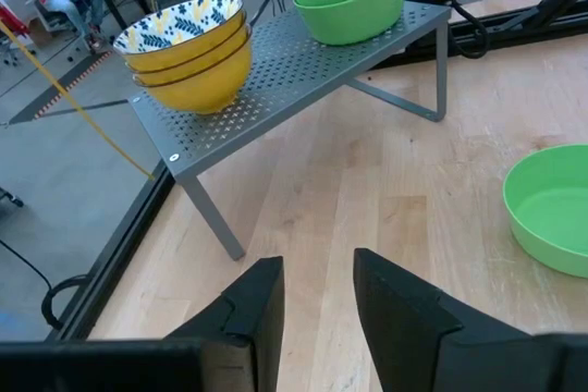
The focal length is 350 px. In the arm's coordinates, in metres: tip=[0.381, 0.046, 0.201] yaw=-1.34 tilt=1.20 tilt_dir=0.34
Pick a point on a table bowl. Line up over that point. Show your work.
Table bowl: pixel (572, 207)
Going straight down, the gripper lands: below the image
Error right in the image: about 0.198 m
Error up in the image: about 0.153 m
Image right, in the arm's axes = (cos(yaw), sin(yaw)) = (cos(-1.34), sin(-1.34)) = (0.229, -0.973)
Image up, in the arm's axes = (-sin(yaw), cos(yaw)) = (0.973, 0.229)
Move = error right * image right + error up * image up = 0.198 * (0.229, -0.973) + 0.153 * (0.973, 0.229) = (0.194, -0.158) m
Target = tip + move = (0.381, 0.046) + (0.194, -0.158) = (0.575, -0.112) m
Length of the move = sqrt(0.194^2 + (-0.158)^2) = 0.250 m
Already lined up (within 0.02 m)? 0.250 >= 0.02, so no
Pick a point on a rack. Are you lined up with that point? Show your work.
Rack: pixel (301, 87)
Going straight down, the gripper lands: below the image
Error right in the image: about -0.008 m
Error up in the image: about 0.244 m
Image right, in the arm's axes = (cos(yaw), sin(yaw)) = (cos(-1.34), sin(-1.34)) = (0.229, -0.973)
Image up, in the arm's axes = (-sin(yaw), cos(yaw)) = (0.973, 0.229)
Move = error right * image right + error up * image up = -0.008 * (0.229, -0.973) + 0.244 * (0.973, 0.229) = (0.236, 0.064) m
Target = tip + move = (0.381, 0.046) + (0.236, 0.064) = (0.617, 0.110) m
Length of the move = sqrt(0.236^2 + 0.064^2) = 0.245 m
Lined up (within 0.02 m)? 0.245 >= 0.02, so no
